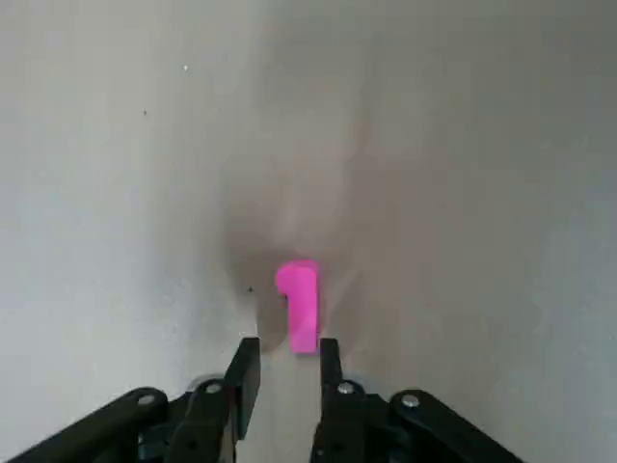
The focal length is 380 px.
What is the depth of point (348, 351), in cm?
16.9
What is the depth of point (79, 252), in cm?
16.8
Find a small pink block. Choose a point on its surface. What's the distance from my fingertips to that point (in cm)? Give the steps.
Where the fingertips would meet: pixel (290, 358), depth ≈ 15.6 cm
Small pink block: pixel (296, 275), depth ≈ 15.3 cm
Forward = object depth − fingertip depth = 15.3 − 15.6 = -0.3 cm
Right of the fingertips ≈ 0.3 cm
Down from the fingertips ≈ -3.5 cm
Distance = √(forward² + right² + down²) = √((-0.3)² + 0.3² + (-3.5)²) = 3.5 cm
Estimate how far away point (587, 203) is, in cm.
14.8
